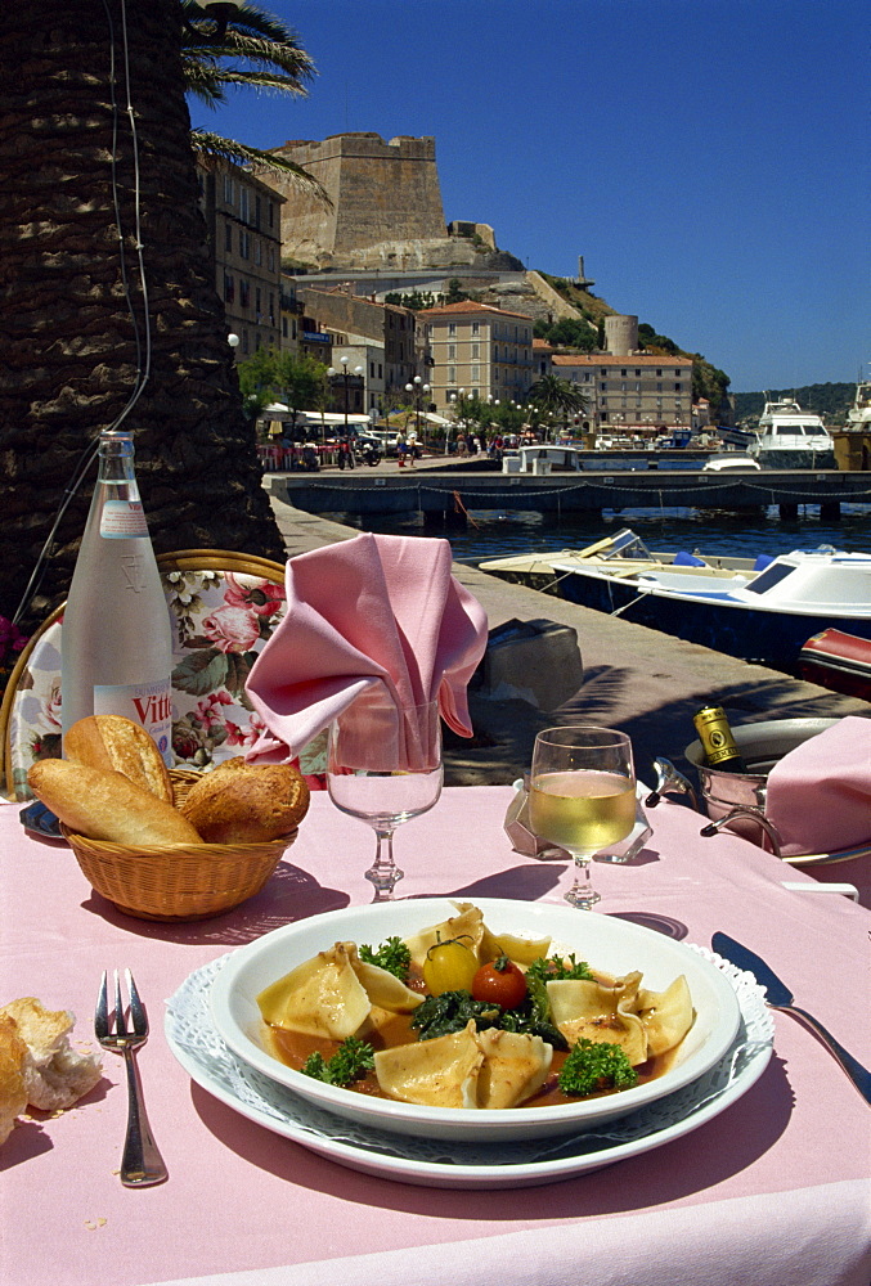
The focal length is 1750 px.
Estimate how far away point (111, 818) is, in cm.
103.6
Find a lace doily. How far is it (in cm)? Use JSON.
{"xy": [423, 1150], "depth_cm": 78.2}
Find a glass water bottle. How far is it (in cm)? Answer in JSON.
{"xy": [117, 608], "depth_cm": 125.7}
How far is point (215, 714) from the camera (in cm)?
169.2
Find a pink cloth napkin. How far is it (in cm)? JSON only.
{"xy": [367, 639], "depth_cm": 110.4}
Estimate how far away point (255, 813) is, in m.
1.055
